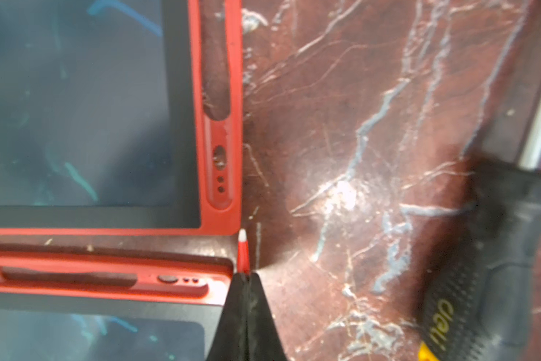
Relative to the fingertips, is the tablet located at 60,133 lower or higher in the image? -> In the image, the tablet located at 60,133 appears higher than the fingertips.
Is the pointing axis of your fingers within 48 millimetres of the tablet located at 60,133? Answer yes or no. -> no
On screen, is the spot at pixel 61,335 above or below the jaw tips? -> The spot at pixel 61,335 appears below the jaw tips in the photo.
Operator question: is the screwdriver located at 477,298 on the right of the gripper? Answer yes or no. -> yes
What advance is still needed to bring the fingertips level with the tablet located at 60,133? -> Close to 18 millimetres.
